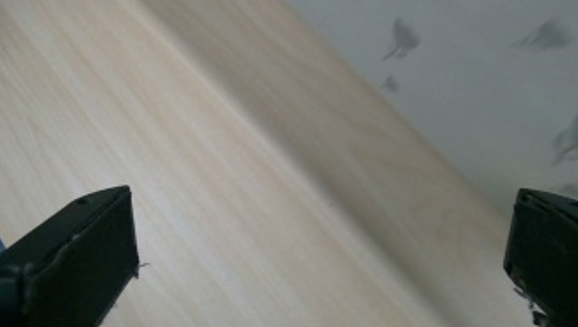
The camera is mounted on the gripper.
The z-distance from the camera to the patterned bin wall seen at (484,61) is 17.1cm.
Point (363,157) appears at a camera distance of 27.6cm.
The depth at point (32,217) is 28.4cm.
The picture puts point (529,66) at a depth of 15.3cm.
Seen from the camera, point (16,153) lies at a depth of 30.0cm.
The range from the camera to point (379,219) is 26.3cm.
